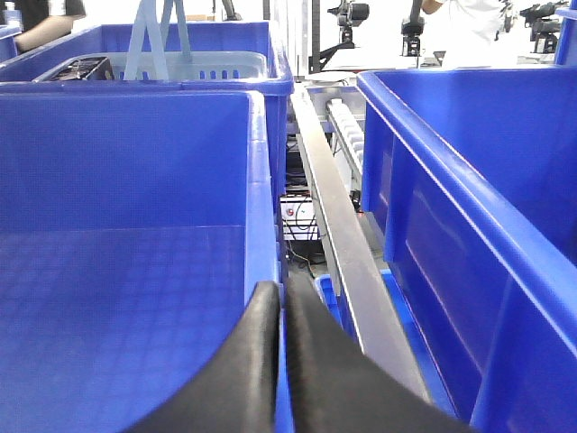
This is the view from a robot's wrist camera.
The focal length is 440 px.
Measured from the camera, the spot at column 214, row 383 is 71 mm away.
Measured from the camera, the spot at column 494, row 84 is 486 mm away.
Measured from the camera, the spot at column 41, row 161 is 464 mm away.
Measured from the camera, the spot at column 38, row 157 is 461 mm away.
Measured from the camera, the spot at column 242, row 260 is 453 mm away.
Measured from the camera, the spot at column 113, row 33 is 842 mm away.
